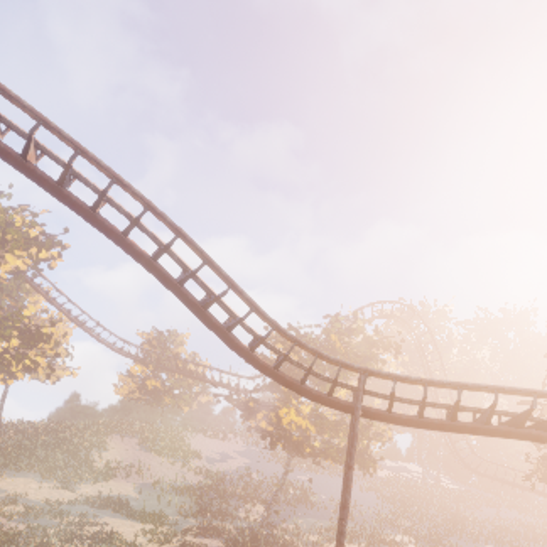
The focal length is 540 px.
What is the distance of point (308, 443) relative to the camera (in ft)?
103

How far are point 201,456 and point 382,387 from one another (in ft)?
84.5

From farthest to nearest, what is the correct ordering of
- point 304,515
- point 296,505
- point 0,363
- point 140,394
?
point 140,394, point 296,505, point 304,515, point 0,363

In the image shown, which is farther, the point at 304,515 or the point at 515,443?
the point at 515,443

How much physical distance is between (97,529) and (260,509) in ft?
48.7

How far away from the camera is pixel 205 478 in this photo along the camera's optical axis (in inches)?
1850

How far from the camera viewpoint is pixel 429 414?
7057cm

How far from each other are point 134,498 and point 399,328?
49.4 meters

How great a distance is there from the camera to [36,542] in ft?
81.3

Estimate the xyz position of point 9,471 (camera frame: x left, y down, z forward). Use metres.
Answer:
(19.76, 15.29, 40.55)

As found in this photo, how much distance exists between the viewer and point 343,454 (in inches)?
1303

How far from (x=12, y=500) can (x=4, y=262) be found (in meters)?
16.2

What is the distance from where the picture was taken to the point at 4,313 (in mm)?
49551

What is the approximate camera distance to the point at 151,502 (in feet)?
126

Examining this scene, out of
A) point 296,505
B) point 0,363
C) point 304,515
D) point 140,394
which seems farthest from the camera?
point 140,394

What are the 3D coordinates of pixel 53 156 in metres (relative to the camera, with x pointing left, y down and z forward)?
(5.54, -2.77, 15.15)

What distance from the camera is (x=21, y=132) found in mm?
14963

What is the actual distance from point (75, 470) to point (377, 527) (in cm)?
2387

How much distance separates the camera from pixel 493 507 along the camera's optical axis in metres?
64.9

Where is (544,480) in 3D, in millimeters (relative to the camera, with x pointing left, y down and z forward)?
(-16569, 12678, 29941)

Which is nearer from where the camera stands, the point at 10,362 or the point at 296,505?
the point at 10,362

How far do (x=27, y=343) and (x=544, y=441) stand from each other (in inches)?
1420

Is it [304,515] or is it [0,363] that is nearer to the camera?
[0,363]
